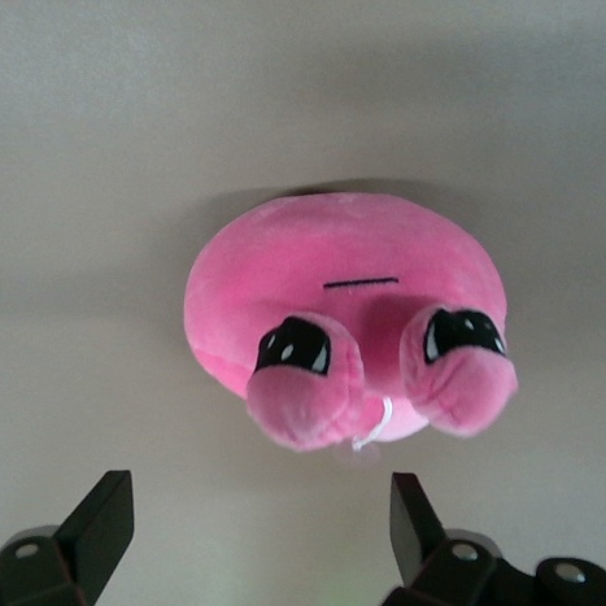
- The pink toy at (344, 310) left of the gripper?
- no
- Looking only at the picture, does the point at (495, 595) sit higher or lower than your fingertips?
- The point at (495, 595) is lower in the picture.
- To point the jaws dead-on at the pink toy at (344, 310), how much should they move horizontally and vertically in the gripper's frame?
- Move 35 millimeters to the right and 59 millimeters up.
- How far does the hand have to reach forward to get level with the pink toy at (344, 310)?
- 78 millimeters from the fingertips.
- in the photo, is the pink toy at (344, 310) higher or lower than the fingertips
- In the photo, the pink toy at (344, 310) appears higher than the fingertips.
